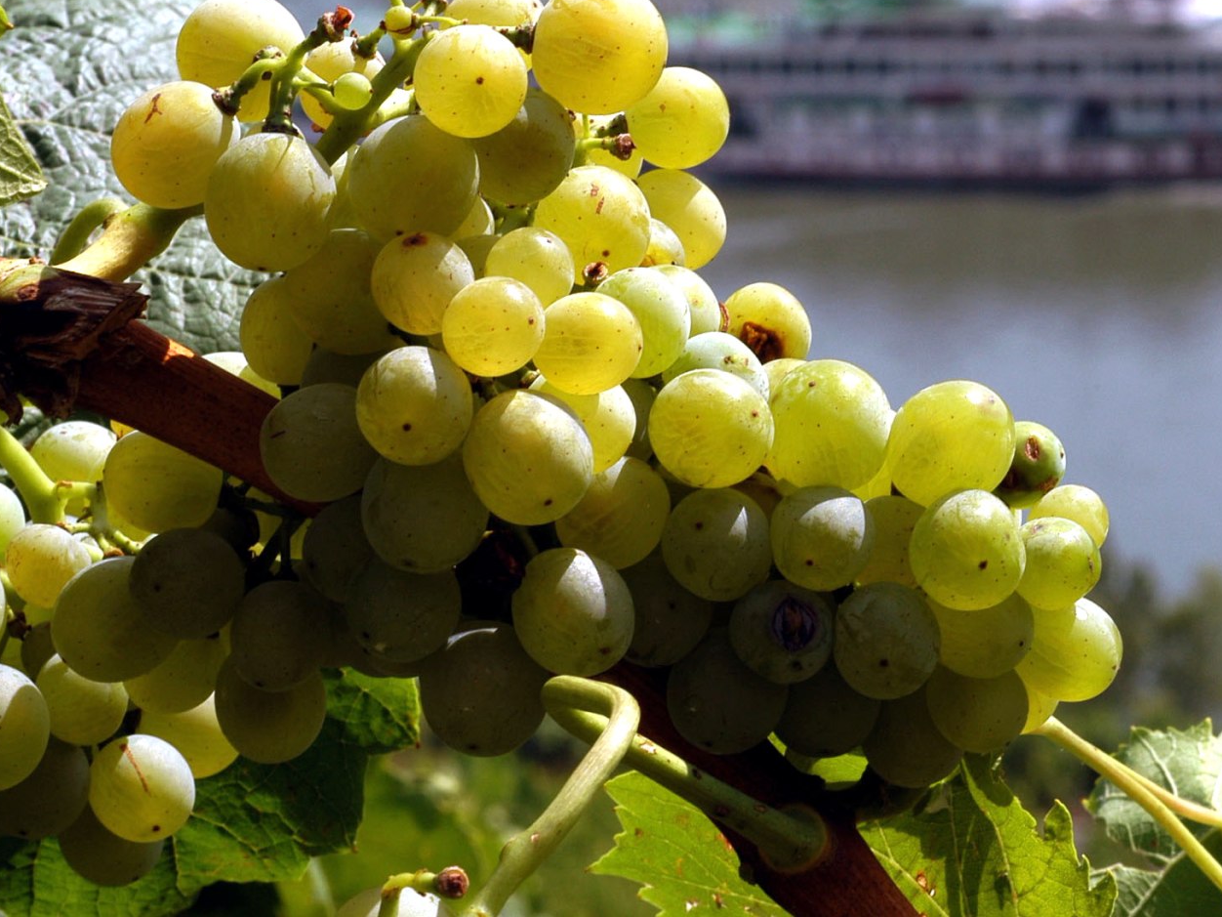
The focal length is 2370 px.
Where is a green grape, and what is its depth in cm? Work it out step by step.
Pixel: (270, 200)
Endpoints: (259, 270), (281, 133)
Apparent span = sqrt((281 - 259)^2 + (270 - 133)^2) = 139 px
Real span ≈ 1.4 cm
Distance from the camera = focal length * real span / apparent span = 2370 * 1.4 / 139 = 23.9 cm
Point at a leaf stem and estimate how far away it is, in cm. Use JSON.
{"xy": [1142, 799], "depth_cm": 27.4}
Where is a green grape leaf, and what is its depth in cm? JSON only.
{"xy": [85, 100], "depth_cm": 34.3}
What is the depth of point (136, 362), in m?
0.228
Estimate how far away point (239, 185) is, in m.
0.233
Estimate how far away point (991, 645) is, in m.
0.246
